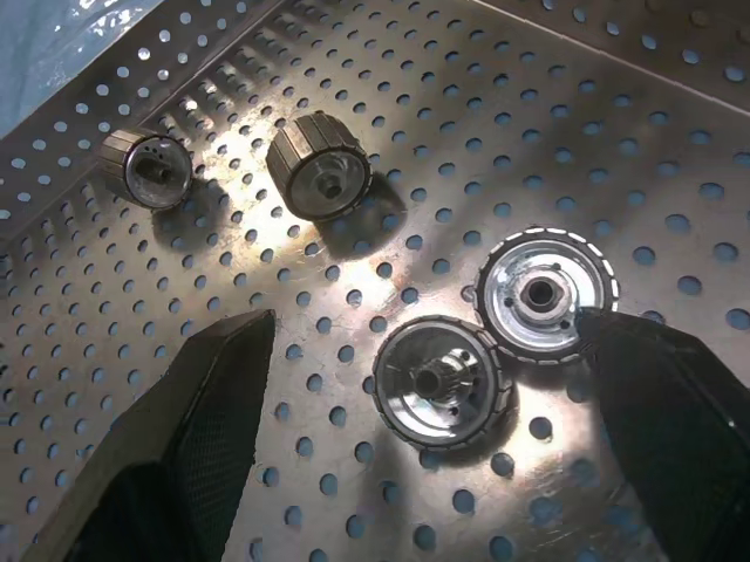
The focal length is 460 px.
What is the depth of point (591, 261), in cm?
12.7
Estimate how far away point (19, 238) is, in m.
0.26
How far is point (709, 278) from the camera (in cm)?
12.2
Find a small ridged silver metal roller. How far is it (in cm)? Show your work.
Pixel: (316, 160)
Opposite edges: (293, 120), (344, 212)
Size in the image = sqrt((344 - 293)**2 + (212 - 120)**2) = 105 px
Physical size ~ 3.8 cm
Distance from the camera = focal length * physical size / size in the image = 460 * 3.8 / 105 = 16.6 cm
